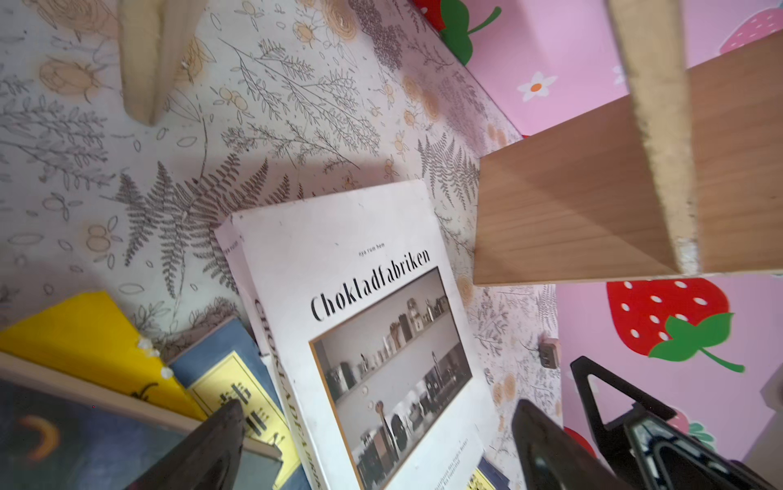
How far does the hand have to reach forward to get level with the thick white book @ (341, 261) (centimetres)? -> 11.3 centimetres forward.
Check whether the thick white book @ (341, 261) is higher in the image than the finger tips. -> Yes.
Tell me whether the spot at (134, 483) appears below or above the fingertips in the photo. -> In the photo, the spot at (134, 483) is below the fingertips.
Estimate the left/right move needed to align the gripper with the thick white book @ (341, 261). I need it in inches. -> Best guess: 1.0 inches left.
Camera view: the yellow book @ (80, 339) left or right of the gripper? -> Left, that's it.
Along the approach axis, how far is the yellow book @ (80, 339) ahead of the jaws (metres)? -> It's 0.037 metres.
